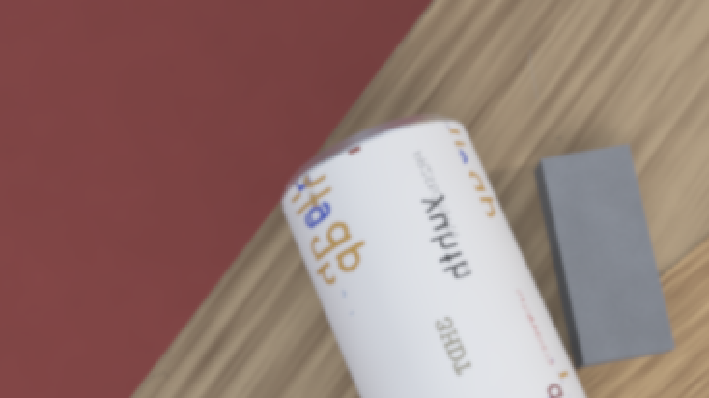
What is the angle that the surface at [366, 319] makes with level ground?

44°

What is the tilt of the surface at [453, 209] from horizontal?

25°

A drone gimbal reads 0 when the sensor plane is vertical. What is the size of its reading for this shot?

75°

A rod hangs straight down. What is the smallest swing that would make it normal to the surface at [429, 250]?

4°

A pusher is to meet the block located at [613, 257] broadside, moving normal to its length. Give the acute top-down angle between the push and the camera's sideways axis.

6°

